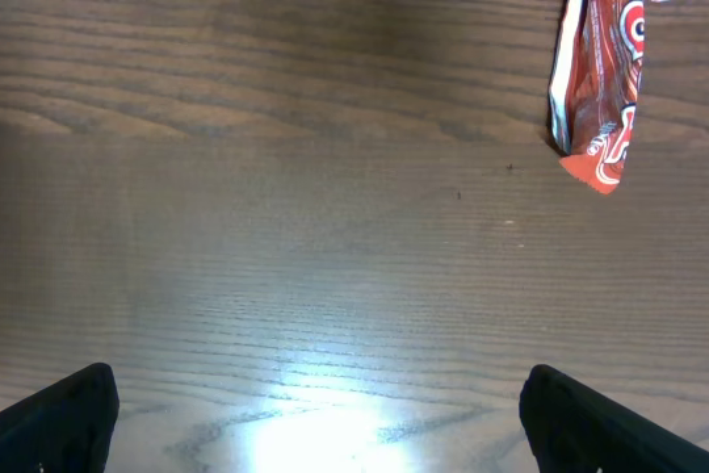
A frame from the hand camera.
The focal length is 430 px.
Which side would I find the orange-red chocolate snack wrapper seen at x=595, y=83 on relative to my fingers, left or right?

right

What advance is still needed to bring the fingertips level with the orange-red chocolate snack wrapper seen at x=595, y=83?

roughly 21.7 centimeters

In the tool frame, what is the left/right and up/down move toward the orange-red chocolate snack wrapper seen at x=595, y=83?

right 17.9 centimeters; up 4.2 centimeters

